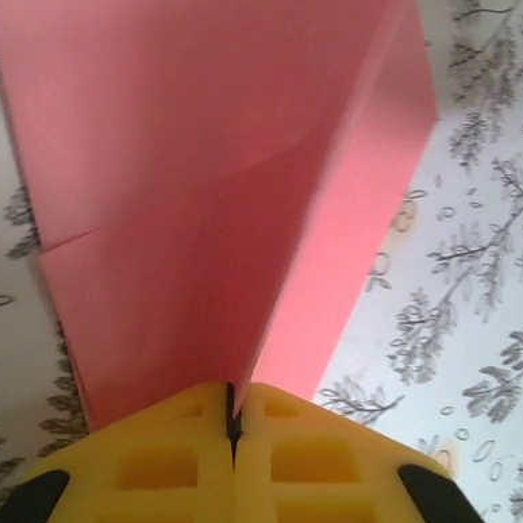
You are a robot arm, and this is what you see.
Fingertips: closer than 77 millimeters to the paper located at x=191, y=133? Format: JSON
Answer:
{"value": true}
